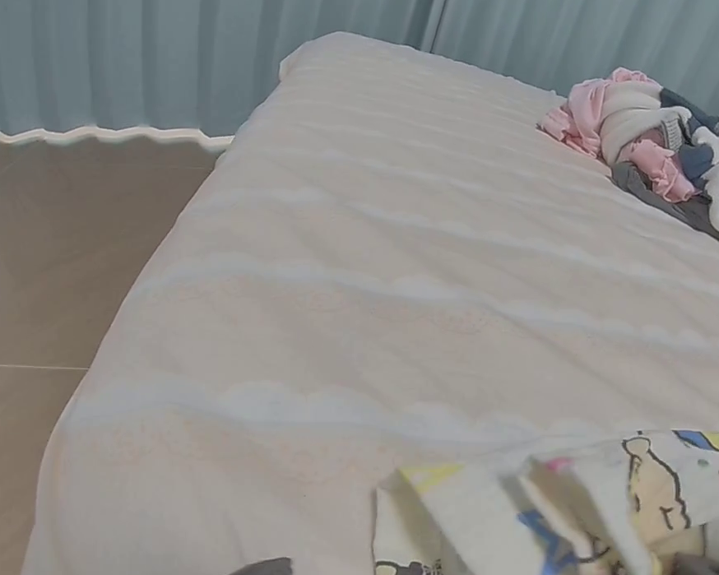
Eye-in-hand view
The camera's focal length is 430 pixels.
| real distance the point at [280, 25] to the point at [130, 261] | 87.8 centimeters |
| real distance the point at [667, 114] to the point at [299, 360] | 52.8 centimeters |
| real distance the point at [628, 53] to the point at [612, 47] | 7.5 centimeters |
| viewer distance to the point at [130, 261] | 89.9 centimeters |
